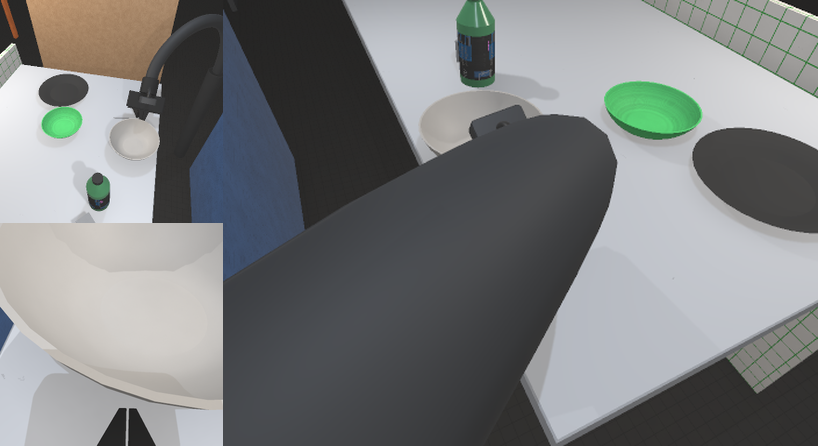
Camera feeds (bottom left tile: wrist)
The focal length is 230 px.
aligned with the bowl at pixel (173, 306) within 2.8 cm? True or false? False.
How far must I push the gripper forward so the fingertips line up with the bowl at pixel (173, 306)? 2.8 in.
